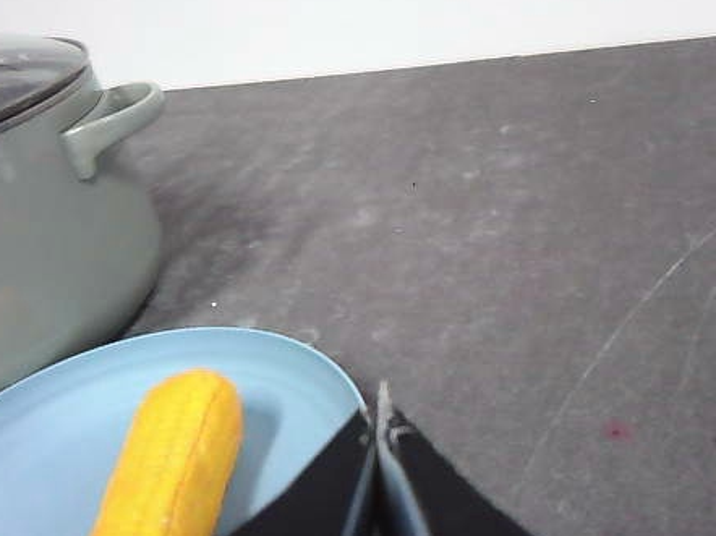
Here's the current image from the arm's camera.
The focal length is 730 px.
the point at (470, 120) z distance from camera = 616 mm
camera depth of the point at (603, 400) = 305 mm
camera-nearest of the point at (686, 462) and the point at (689, 110) = The point at (686, 462)
the point at (621, 476) depth (from camera) = 270 mm
est. distance the point at (470, 120) to the point at (689, 110) = 169 mm
